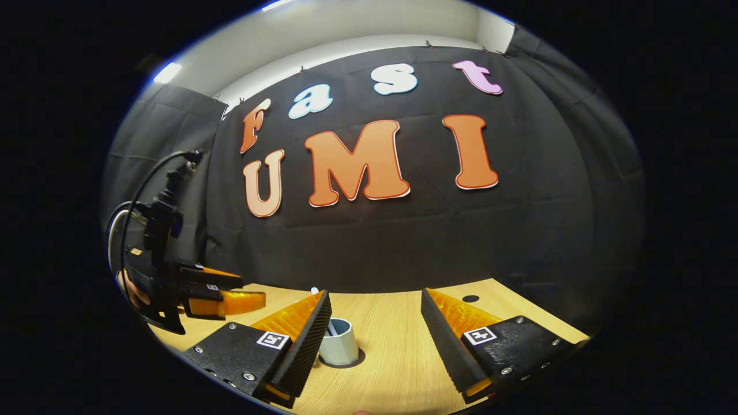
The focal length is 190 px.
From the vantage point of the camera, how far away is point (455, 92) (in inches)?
19.79

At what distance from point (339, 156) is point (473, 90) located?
2.029 ft

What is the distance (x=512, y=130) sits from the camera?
1.466 feet

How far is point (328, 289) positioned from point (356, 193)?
1.412 ft

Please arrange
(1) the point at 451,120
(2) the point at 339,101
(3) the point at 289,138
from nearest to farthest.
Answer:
(1) the point at 451,120
(2) the point at 339,101
(3) the point at 289,138

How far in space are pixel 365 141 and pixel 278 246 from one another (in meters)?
0.600

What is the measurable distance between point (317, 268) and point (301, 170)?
44.2cm

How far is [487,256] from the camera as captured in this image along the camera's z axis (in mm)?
505

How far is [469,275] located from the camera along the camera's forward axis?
52.5 cm

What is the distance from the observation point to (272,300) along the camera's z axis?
1.804ft

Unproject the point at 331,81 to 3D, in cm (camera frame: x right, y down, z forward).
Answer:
(-19.7, -72.2, 65.8)

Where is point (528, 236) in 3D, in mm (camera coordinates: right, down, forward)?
(530, 87, 452)

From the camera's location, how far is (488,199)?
497 mm

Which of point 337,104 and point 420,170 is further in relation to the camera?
point 337,104

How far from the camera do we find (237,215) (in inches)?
30.94

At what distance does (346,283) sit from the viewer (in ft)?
2.095

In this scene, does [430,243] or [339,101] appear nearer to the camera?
[430,243]

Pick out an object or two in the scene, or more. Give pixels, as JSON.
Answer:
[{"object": "coaster", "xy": [353, 362]}]
